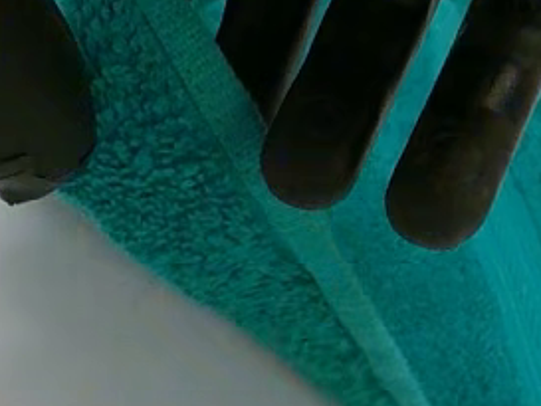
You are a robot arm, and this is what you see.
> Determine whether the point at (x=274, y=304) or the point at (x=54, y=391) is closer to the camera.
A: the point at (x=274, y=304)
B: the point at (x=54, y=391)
B
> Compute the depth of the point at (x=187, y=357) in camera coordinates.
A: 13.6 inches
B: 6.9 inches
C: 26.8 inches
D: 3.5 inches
B
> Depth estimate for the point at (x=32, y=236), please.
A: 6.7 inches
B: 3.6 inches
A
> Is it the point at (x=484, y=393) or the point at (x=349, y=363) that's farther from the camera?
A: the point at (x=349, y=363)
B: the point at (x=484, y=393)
B
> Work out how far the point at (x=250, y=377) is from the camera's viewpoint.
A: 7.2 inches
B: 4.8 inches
A
